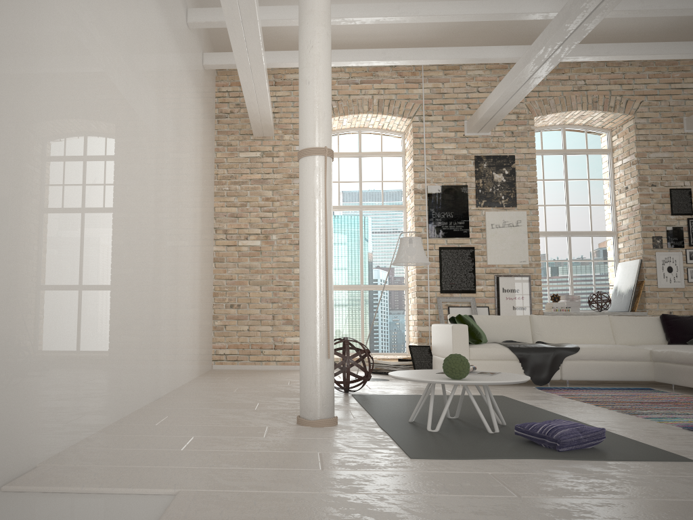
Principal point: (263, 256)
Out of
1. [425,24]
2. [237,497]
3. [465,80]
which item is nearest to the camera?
[237,497]

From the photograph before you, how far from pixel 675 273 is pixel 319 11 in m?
7.22

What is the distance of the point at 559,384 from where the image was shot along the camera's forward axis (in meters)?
6.84

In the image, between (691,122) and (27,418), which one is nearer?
(27,418)

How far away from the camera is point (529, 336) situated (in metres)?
7.33

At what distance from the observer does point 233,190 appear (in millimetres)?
9122

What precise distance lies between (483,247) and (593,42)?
3417 millimetres

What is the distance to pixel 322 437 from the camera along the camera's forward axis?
144 inches

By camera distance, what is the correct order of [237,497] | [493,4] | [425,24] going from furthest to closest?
[425,24], [493,4], [237,497]

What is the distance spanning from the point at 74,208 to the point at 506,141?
7362 millimetres

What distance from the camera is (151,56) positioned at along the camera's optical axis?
5.28 m

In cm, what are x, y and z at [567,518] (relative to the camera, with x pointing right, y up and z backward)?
(109, -94, -216)

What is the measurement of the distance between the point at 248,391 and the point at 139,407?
1452 mm

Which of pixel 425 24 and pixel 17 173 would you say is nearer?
pixel 17 173

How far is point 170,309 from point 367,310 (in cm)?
432

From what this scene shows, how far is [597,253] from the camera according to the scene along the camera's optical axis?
938 cm

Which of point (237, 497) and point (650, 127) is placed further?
point (650, 127)

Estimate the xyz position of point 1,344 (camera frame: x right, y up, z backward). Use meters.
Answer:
(-1.13, -0.38, -2.59)

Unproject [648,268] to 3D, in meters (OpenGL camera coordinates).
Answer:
(5.52, -0.17, -8.64)

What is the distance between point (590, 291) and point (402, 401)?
18.5 feet

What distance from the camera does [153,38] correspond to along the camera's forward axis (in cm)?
535

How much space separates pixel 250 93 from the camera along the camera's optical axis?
7.43 m

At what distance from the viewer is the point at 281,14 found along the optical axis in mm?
6838
